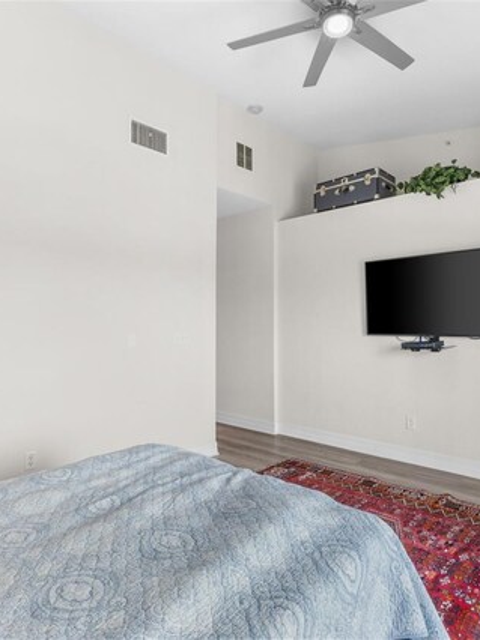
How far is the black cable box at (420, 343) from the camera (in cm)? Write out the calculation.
Endpoints: (400, 344), (445, 344)
Real size ~ 37.0 cm
Size in pixels = 445 - 400 = 45 px
Focal length ~ 430 px
Distance from the camera = focal length * real size / size in pixels = 430 * 37.0 / 45 = 353.6 cm
